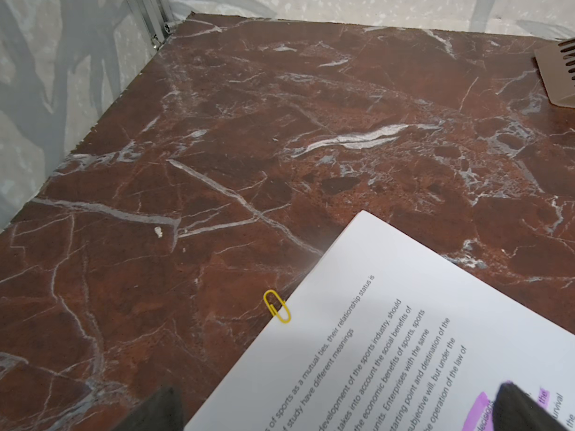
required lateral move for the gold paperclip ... left
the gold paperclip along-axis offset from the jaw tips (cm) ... 6.9
